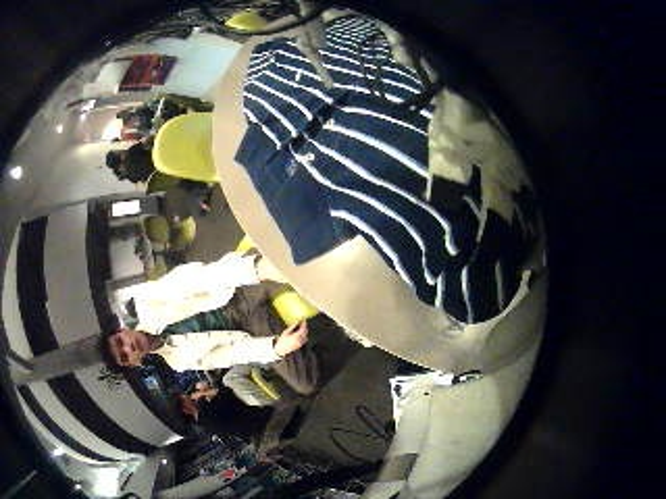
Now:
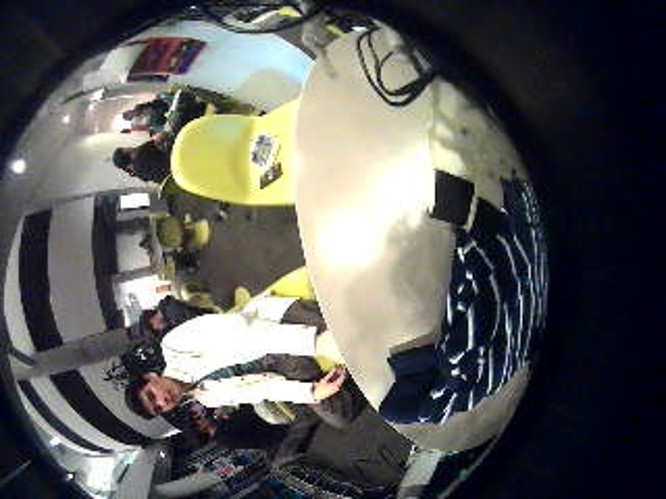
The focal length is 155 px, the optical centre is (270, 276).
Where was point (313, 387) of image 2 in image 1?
[274, 341]
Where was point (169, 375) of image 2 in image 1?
[139, 329]
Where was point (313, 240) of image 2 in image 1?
[220, 155]
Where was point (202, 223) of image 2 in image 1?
[189, 221]
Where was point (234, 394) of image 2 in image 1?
[201, 351]
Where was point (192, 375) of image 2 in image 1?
[159, 326]
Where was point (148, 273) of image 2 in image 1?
[143, 279]
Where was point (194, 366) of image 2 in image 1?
[161, 316]
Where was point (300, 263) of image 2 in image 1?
hidden
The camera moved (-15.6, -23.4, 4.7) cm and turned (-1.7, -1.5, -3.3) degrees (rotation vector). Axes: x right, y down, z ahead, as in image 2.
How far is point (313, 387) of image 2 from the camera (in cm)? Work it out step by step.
Match in image 1: (274, 341)
Lens distortion: too large to triangulate
Depth: about 54.1 cm
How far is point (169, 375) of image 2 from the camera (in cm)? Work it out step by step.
Match in image 1: (139, 329)
Lens distortion: too large to triangulate
Depth: about 51.5 cm
